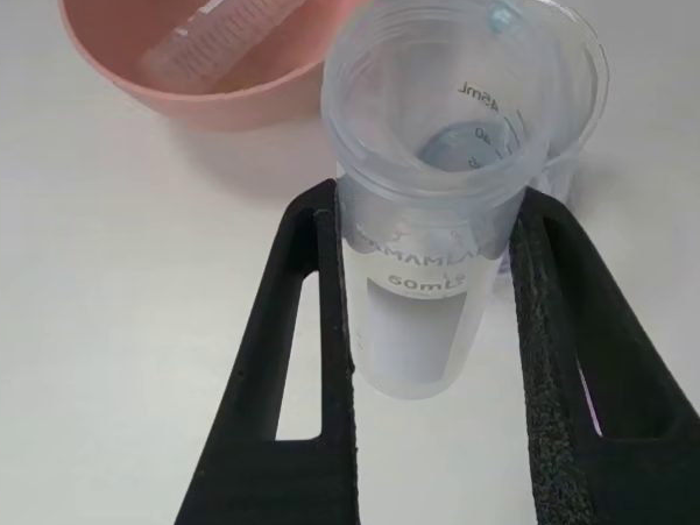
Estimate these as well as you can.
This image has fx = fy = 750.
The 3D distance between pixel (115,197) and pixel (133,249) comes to 3.1cm.
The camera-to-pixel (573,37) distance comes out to 25.7cm.
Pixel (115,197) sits 37.8cm from the camera.
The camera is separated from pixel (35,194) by 38.5cm.
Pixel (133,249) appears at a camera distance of 36.7cm.
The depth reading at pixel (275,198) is 36.4cm.
